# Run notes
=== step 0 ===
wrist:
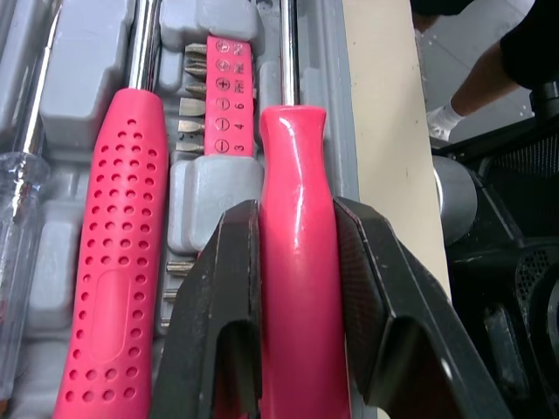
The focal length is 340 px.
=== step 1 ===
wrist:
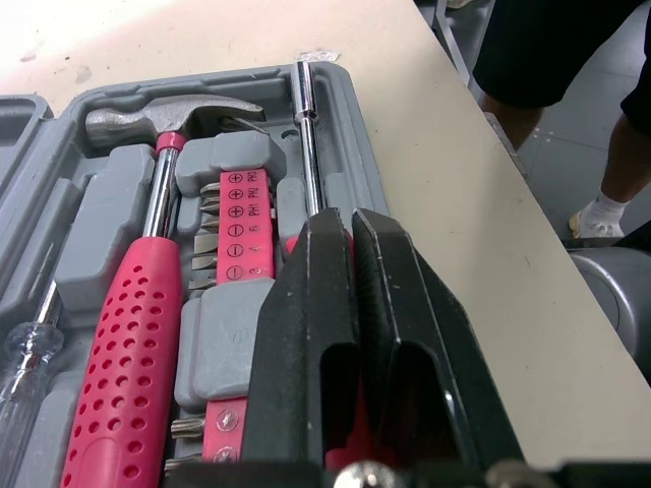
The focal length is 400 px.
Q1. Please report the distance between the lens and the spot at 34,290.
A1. 11.1 centimeters

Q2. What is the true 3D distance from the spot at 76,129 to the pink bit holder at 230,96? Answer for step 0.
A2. 4.6 centimeters

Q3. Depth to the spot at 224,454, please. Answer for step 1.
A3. 7.8 centimeters

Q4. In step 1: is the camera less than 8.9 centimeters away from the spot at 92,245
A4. No

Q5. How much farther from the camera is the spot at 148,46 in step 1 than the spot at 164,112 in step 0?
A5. 14.0 centimeters

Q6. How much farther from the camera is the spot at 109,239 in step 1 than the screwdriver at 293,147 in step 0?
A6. 2.7 centimeters

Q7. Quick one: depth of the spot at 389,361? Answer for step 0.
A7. 6.1 centimeters

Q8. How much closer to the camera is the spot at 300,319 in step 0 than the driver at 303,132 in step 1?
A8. 6.6 centimeters

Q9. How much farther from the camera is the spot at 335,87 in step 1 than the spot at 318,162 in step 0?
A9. 7.1 centimeters

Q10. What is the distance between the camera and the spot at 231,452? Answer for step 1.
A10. 7.7 centimeters

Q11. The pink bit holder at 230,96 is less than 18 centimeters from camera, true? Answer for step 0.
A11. Yes

